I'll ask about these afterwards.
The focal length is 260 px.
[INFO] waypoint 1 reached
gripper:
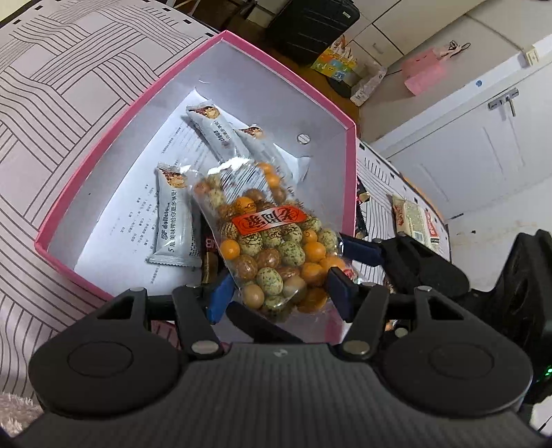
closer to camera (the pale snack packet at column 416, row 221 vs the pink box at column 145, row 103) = the pink box
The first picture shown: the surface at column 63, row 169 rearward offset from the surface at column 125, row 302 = 100 millimeters
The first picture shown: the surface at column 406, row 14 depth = 1121 millimeters
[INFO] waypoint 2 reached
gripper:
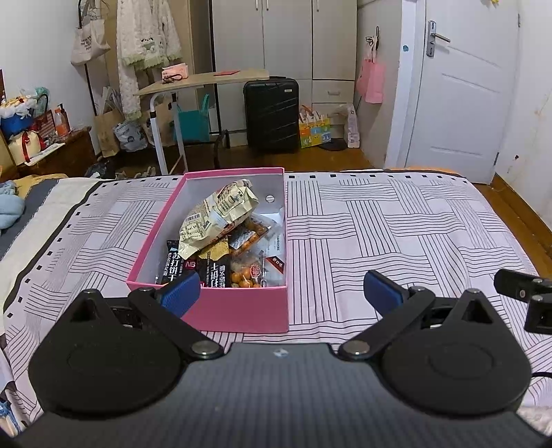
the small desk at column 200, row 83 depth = 915 millimeters
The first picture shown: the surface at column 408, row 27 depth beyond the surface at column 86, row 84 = 987 millimeters
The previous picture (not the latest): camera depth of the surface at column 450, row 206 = 1588 millimeters
